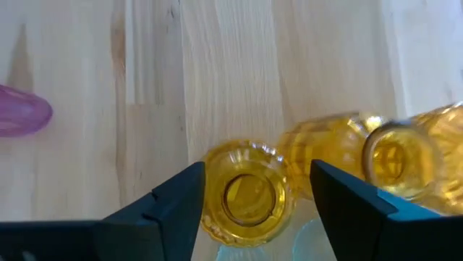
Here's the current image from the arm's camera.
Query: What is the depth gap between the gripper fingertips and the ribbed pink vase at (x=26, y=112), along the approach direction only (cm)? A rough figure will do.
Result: 11
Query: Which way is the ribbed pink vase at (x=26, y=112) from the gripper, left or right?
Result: left
